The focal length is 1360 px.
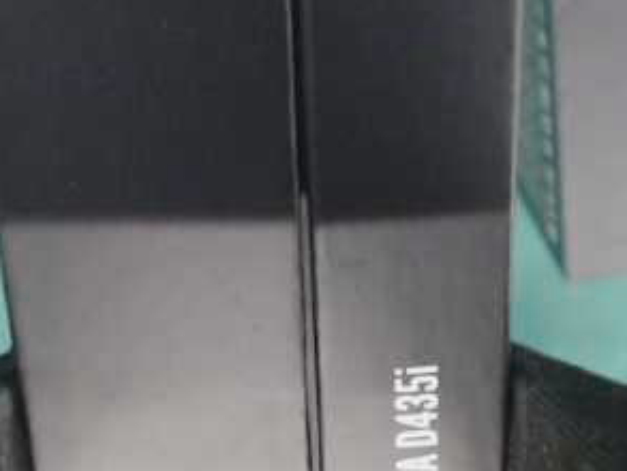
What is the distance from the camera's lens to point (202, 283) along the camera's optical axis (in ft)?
0.47

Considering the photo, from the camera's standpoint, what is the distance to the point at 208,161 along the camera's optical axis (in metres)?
0.14

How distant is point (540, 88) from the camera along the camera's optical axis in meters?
0.39

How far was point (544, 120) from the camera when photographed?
394 millimetres

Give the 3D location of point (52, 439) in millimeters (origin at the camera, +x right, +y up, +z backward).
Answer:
(-29, -22, -148)

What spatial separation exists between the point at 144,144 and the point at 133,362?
0.96 inches

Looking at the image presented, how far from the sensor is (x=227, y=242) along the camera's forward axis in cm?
14.1

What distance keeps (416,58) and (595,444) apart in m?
0.04

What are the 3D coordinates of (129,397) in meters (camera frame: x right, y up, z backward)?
(-0.020, -0.018, -0.147)

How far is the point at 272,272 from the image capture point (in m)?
0.14

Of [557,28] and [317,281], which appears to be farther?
[557,28]

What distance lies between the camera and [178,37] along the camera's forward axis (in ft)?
0.44

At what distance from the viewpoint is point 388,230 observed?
14.2cm

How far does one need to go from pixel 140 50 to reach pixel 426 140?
1.18 inches

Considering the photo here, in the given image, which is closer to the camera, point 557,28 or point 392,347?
point 392,347

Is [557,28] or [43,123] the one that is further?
[557,28]

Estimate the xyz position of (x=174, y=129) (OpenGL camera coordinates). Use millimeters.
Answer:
(-14, 11, -137)

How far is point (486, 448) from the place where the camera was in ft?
0.49

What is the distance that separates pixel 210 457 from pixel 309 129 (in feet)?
0.13

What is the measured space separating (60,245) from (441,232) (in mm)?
39
